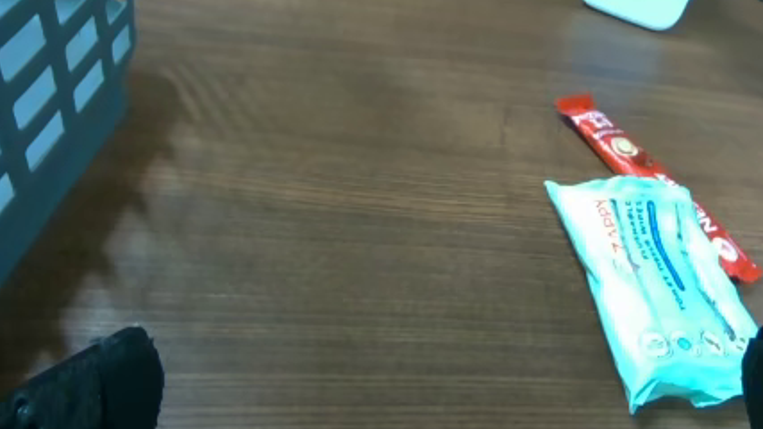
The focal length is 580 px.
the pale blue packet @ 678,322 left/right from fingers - right: 10 centimetres
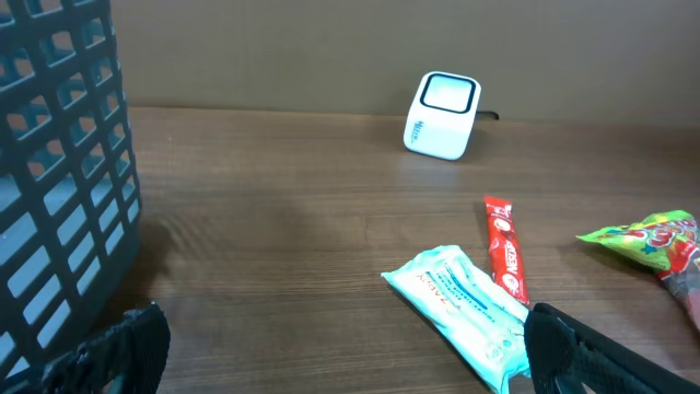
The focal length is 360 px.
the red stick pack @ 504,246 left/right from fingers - right: 15 centimetres
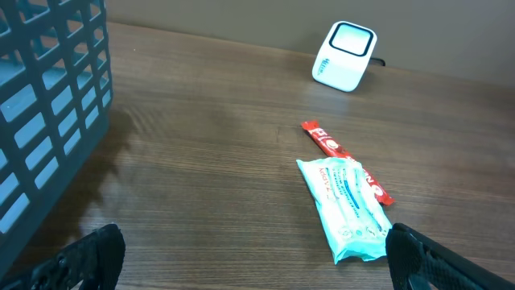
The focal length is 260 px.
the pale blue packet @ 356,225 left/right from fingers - right: 10 centimetres
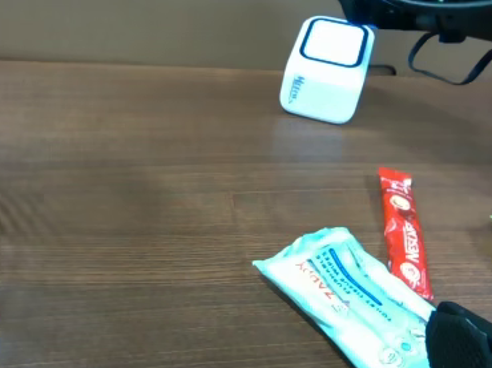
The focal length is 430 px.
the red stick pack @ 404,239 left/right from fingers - right: 15 centimetres
